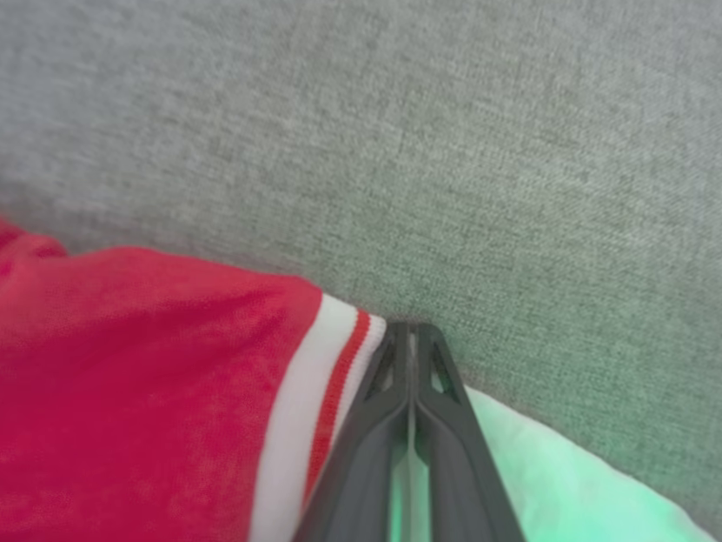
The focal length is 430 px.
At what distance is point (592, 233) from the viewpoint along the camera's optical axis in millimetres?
82

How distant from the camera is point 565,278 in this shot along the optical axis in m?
0.08

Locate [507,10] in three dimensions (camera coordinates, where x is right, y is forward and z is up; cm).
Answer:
(2.9, 8.1, 5.1)

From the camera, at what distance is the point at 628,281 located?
0.270 feet

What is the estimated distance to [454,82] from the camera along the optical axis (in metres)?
0.08

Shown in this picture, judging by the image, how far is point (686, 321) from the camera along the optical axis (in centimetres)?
8.2

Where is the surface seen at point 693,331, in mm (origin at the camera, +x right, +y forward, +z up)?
(68, 82, -13)

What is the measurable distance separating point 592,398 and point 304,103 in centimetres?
7.9

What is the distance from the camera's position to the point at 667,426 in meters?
0.08

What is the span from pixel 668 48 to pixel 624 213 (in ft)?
0.12

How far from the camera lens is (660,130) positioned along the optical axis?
0.08 meters

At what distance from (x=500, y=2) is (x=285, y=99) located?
4.6 cm

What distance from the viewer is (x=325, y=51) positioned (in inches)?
3.21

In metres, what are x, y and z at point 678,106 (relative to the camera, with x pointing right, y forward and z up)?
(0.067, 0.083, 0.035)

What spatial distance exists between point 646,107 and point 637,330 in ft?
0.15

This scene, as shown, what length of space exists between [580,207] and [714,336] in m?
0.04

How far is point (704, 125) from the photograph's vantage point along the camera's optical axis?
3.28 inches

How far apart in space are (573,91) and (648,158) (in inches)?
0.82
